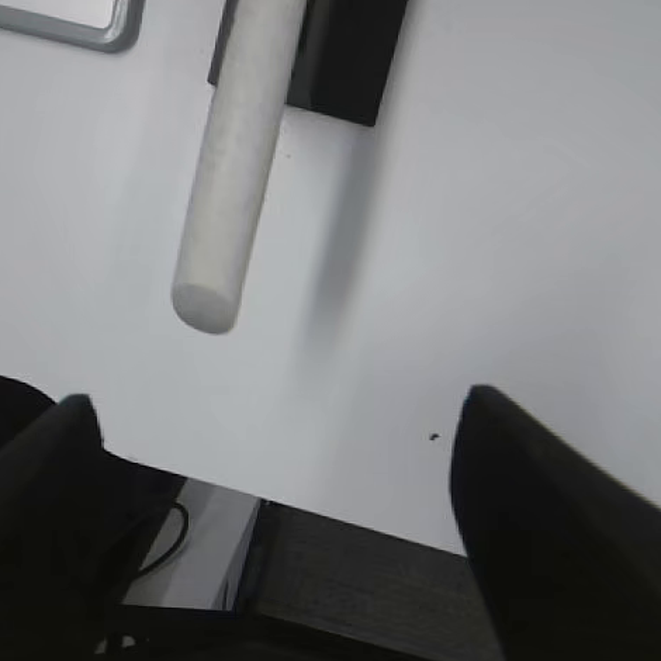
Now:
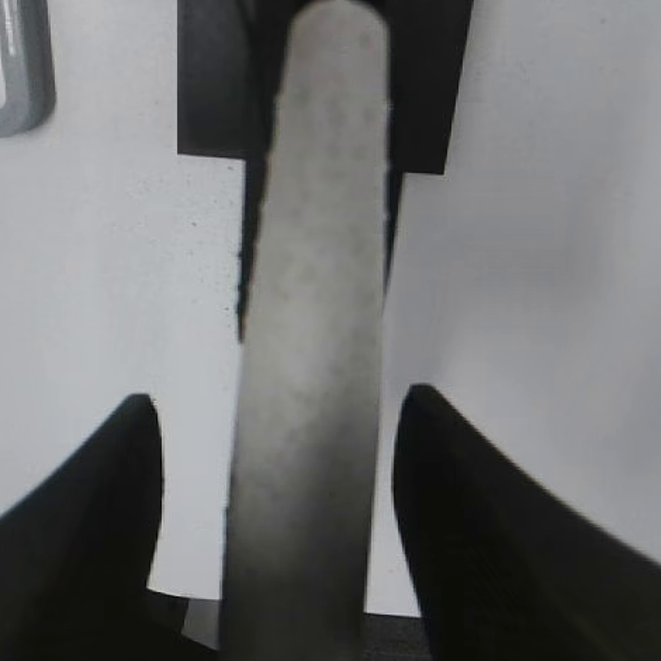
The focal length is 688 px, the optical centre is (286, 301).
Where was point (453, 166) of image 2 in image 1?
[381, 127]
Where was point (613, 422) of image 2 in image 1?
[475, 347]
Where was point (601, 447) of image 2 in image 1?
[465, 369]
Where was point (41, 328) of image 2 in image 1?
[79, 192]
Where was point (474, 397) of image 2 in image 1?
[377, 307]
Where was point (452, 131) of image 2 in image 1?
[383, 103]
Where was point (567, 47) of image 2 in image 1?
[457, 63]
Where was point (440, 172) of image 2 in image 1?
[372, 125]
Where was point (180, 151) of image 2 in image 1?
[209, 81]
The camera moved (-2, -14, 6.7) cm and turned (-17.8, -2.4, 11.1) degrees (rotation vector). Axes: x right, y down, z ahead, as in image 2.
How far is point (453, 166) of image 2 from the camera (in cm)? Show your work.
In image 1: (381, 127)
Lens distortion: small
With the camera's turn undone = (381, 127) rotated by (17.8, 2.4, -11.1) degrees = (363, -151)
Shift in y = -151 - 166 = -317 px
Pixels from centre = -151 - 301 = -452 px
Depth = (focal length × move down - pixels from centre × move ahead) / shift = (688 × (-14) - (-452) × 6.7) / (-317) = (-9632 - (-3028.4)) / (-317) = -6603.6 / (-317) = 20.8 cm
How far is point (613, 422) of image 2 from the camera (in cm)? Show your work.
In image 1: (475, 347)
Lens distortion: small
With the camera's turn undone = (475, 347) rotated by (17.8, 2.4, -11.1) degrees = (498, 87)
Shift in y = 87 - 422 = -335 px
Pixels from centre = 87 - 301 = -214 px
Depth = (focal length × move down - pixels from centre × move ahead) / shift = (688 × (-14) - (-214) × 6.7) / (-335) = (-9632 - (-1433.8)) / (-335) = -8198.2 / (-335) = 24.5 cm
